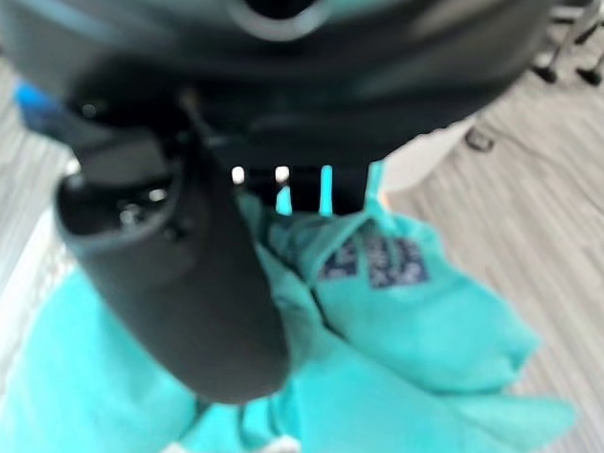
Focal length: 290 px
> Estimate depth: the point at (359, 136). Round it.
The image puts the point at (359, 136) at a depth of 6 cm.
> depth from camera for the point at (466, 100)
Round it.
Measured from the camera, the point at (466, 100) is 6 cm away.
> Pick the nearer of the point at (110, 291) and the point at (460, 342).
Out of the point at (110, 291) and the point at (460, 342), closest to the camera is the point at (110, 291).
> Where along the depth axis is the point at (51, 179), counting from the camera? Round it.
By my estimate, the point at (51, 179) is 96 cm from the camera.
